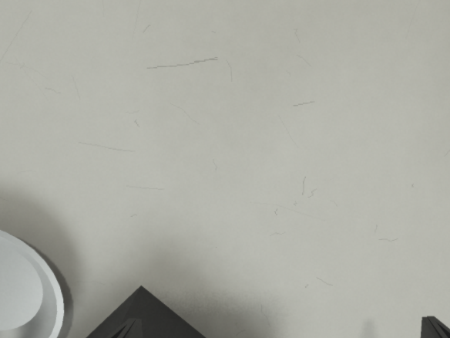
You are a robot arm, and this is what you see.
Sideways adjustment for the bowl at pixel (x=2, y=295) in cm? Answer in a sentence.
It comes to 13.6 cm to the left.
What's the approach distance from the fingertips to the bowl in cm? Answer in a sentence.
That'd be 5.2 cm.
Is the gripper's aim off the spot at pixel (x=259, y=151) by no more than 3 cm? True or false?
False
